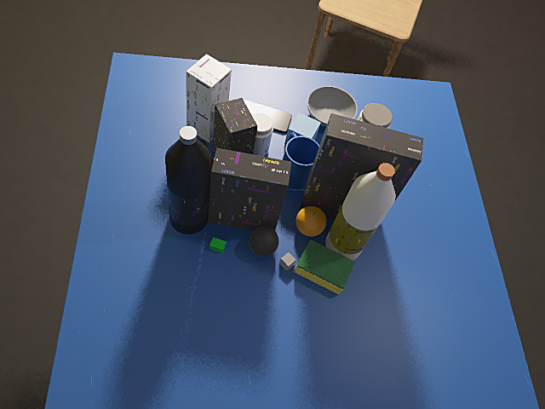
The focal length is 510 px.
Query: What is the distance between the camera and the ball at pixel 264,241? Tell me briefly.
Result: Somewhere near 109 cm.
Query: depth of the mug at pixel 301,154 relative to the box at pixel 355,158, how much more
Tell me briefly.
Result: 25 cm behind.
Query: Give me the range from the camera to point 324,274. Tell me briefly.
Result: The camera is 110 cm from point 324,274.
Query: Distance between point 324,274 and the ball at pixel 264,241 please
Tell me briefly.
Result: Approximately 15 cm.
